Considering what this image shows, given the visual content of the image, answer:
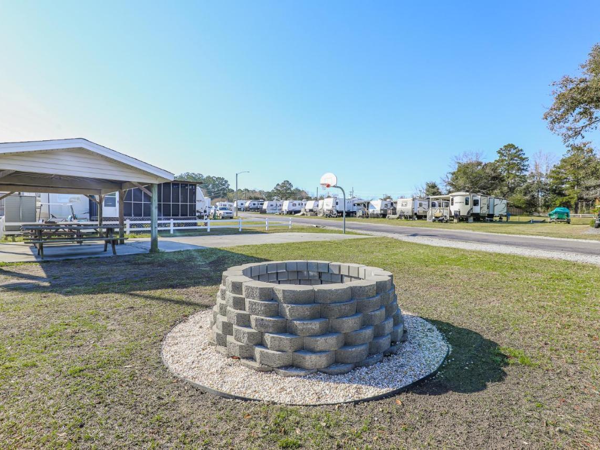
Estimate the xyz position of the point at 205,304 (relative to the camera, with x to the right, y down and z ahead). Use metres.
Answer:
(-1.49, 1.26, 4.90)

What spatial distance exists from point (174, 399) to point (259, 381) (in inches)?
26.8

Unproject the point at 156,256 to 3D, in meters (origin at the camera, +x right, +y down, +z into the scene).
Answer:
(-4.38, 0.96, 9.56)

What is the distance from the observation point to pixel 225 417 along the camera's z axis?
7.39ft

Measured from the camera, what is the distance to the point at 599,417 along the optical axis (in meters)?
2.24

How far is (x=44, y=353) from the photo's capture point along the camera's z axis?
315 cm

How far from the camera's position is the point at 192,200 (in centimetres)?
2233

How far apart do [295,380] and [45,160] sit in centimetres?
900

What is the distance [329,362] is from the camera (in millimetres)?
2839

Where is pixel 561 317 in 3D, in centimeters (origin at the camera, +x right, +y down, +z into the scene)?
(372, 132, 436)

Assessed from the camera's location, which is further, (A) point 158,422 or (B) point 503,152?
(B) point 503,152

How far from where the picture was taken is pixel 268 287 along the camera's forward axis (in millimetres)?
2954

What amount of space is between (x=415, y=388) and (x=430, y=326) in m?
1.55

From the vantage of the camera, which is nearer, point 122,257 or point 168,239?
point 122,257

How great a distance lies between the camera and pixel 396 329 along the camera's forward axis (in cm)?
343

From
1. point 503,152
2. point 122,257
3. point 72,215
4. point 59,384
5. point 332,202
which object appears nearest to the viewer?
point 59,384

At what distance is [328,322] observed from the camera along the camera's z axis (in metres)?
2.89

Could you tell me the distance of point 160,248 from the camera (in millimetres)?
11239

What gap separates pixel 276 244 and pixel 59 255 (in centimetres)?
708

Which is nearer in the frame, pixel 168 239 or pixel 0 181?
pixel 0 181

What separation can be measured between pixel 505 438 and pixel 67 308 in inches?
214

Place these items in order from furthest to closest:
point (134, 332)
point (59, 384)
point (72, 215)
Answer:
point (72, 215)
point (134, 332)
point (59, 384)

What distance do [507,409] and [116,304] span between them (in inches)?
201
